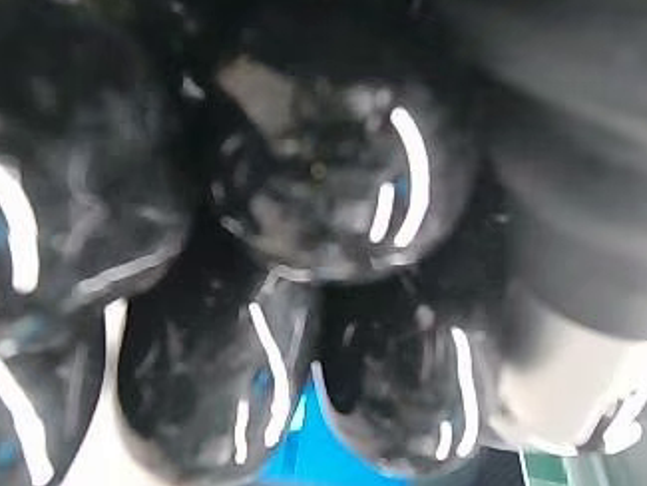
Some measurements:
**Question:** How much distance separates the camera from the point at (596, 327), in mm? Roughly is fine.
**Answer:** 70 millimeters

**Question:** How much distance separates the camera from the point at (54, 465), in mm? Roughly is fine.
**Answer:** 65 millimeters

**Question:** How much distance separates the camera from the point at (229, 345), in mm? Roughly is fine.
**Answer:** 68 millimeters

**Question:** How much distance separates the camera from the point at (275, 355), in mm? Roughly is fine.
**Answer:** 71 millimeters

**Question:** How much distance separates the camera from the point at (357, 375), in mm? Roughly is fine.
**Answer:** 77 millimeters

**Question:** How much distance separates the camera from the point at (552, 327), in mm? Roughly is fine.
**Answer:** 72 millimeters

**Question:** The point at (498, 132) is how far from the camera, in mm? Roughly is fine.
**Answer:** 64 millimeters

**Question:** How long would a straight line from the point at (275, 355) to the point at (596, 327) be, in mm? Roughly is fine.
**Answer:** 36 millimeters

